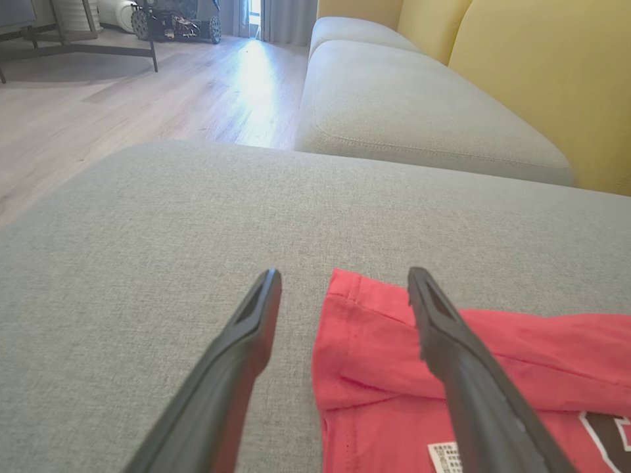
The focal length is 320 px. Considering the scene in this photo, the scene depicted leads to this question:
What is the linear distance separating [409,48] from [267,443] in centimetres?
183.0

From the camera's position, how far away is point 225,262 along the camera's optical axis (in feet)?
0.770

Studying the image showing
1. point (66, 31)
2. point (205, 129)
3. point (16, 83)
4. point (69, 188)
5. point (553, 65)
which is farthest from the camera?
point (66, 31)

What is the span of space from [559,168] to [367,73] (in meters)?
0.541

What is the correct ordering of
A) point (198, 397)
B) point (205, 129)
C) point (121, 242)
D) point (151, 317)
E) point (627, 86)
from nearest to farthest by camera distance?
point (198, 397) < point (151, 317) < point (121, 242) < point (627, 86) < point (205, 129)

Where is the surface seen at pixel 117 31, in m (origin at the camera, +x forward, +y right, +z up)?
(2.930, -1.725, 1.800)

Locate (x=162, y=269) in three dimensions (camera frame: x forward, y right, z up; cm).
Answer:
(22.8, -10.5, -2.3)

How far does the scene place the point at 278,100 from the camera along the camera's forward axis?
184.9 centimetres

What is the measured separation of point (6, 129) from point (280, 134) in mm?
1017

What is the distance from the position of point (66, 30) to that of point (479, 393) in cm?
338.9

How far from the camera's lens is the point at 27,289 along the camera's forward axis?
0.700 feet

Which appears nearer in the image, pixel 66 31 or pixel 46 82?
pixel 46 82

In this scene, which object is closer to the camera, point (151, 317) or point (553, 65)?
point (151, 317)

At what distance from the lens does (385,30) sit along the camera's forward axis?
2.038 metres

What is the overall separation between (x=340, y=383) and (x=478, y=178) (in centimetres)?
34.0

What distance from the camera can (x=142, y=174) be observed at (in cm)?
34.2

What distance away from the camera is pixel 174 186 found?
31.9 cm

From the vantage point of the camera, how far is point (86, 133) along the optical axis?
4.114 ft

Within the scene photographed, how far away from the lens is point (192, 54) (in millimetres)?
2486

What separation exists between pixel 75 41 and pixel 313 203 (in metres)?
3.105

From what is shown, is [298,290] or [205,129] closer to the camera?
[298,290]

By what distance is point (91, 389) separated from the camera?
0.535 ft

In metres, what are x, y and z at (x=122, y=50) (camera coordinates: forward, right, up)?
(2.008, -1.152, 1.113)
